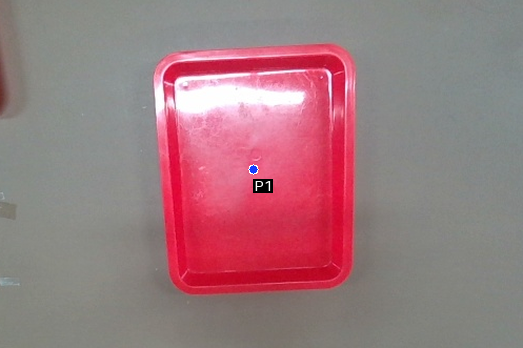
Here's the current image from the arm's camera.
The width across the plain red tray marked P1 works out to 0.264 metres.
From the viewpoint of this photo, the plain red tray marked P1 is 0.584 metres away.
